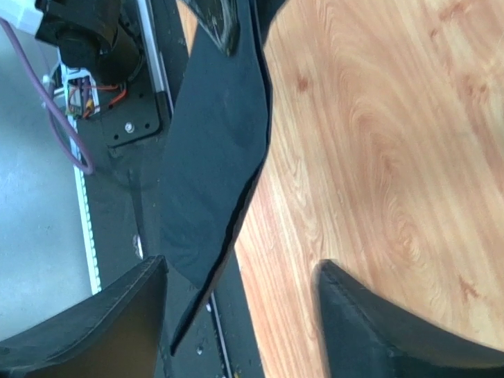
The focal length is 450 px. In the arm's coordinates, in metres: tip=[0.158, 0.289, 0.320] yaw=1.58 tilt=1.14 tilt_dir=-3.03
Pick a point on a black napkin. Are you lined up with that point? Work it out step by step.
Black napkin: pixel (220, 131)
Spot straight below the gripper: (309, 306)
Gap right in the image ≈ -0.011 m
Gap up in the image ≈ 0.057 m
Image right, in the arm's axes = (cos(yaw), sin(yaw)) = (cos(1.58), sin(1.58)) = (-0.009, 1.000)
Image up, in the arm's axes = (-sin(yaw), cos(yaw)) = (-1.000, -0.009)
Move = gap right · image right + gap up · image up = -0.011 · (-0.009, 1.000) + 0.057 · (-1.000, -0.009) = (-0.057, -0.012) m
Target = tip + move = (0.158, 0.289) + (-0.057, -0.012) = (0.101, 0.277) m
Distance to move = √((-0.057)² + (-0.012)²) = 0.058 m
Lined up (within 0.02 m)? 0.058 ≥ 0.02, so no
